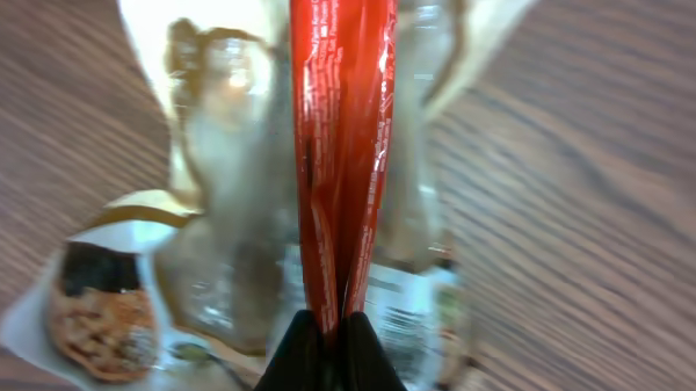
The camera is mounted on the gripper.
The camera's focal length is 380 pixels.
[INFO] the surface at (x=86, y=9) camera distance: 142 millimetres.
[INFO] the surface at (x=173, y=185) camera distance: 136 millimetres.
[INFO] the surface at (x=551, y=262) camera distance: 137 millimetres.
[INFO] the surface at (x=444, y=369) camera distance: 133 millimetres.
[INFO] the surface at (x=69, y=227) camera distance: 139 millimetres.
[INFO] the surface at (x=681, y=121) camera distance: 138 millimetres.
